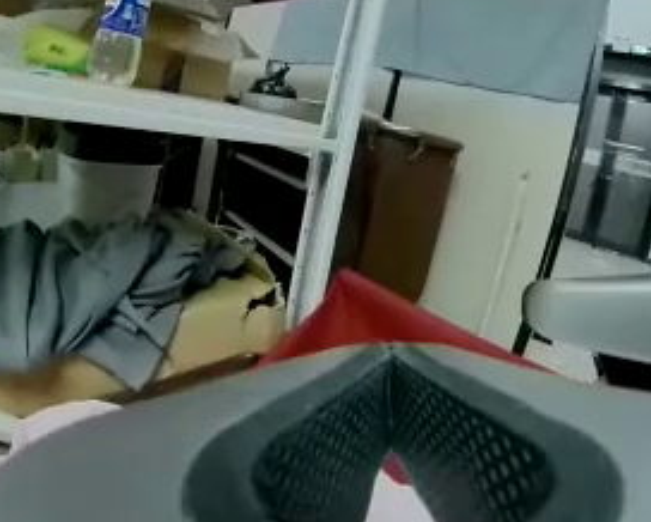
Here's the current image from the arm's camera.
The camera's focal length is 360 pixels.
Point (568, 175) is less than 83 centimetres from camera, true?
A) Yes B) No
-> B) No
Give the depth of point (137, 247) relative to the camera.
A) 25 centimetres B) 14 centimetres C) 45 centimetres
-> C) 45 centimetres
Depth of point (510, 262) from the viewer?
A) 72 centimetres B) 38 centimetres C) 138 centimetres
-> C) 138 centimetres
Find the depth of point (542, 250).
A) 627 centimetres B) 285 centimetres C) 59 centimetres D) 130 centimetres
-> D) 130 centimetres
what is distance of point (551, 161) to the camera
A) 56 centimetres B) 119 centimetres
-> B) 119 centimetres
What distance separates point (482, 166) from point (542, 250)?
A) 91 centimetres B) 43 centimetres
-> B) 43 centimetres
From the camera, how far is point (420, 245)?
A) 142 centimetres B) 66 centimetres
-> A) 142 centimetres
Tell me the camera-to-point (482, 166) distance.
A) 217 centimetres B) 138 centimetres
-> B) 138 centimetres
